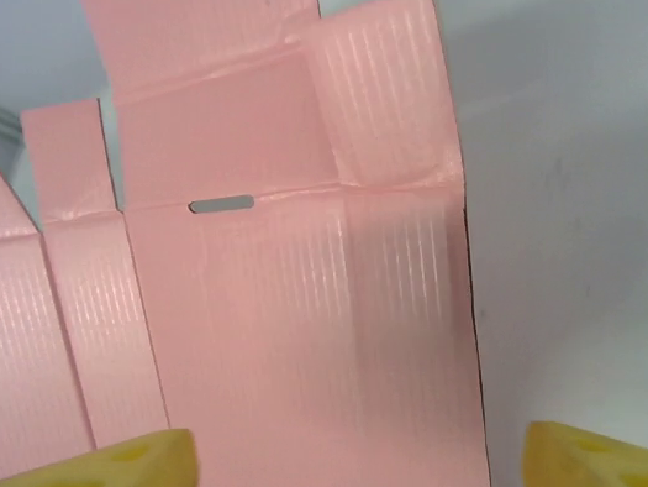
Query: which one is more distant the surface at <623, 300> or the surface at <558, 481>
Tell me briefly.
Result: Looks like the surface at <623, 300>.
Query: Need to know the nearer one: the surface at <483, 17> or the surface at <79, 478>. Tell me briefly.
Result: The surface at <79, 478>, by the look of it.
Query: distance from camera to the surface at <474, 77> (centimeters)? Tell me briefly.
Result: Roughly 25.9 cm.
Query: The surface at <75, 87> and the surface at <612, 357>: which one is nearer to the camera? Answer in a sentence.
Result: The closer one is the surface at <612, 357>.
